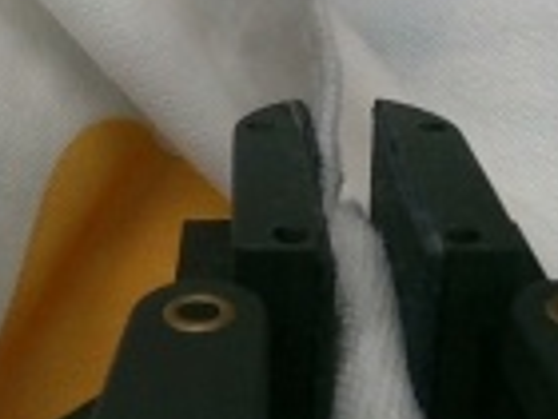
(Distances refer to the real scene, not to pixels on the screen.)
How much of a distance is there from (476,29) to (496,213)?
6.4 centimetres

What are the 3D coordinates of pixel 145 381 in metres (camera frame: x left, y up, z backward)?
(0.010, -0.012, -0.064)

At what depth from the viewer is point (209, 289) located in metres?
0.07

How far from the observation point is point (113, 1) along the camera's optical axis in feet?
0.39

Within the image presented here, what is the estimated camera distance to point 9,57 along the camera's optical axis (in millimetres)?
128

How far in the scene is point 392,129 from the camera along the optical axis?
0.10 meters

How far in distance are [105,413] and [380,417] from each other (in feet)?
0.09

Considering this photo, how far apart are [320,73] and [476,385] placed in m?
0.05

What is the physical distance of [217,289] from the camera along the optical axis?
0.07 m

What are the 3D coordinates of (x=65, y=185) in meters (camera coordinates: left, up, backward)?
(0.033, 0.004, -0.134)

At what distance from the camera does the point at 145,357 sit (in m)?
0.07

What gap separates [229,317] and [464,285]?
0.069 ft

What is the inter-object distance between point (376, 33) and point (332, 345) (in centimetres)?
7.4

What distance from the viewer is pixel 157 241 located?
0.478 feet

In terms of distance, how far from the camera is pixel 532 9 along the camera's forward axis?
0.14m

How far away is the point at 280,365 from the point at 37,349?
67 mm

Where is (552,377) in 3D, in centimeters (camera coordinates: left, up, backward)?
(-2.0, -1.2, -6.6)

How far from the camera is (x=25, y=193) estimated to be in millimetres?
128
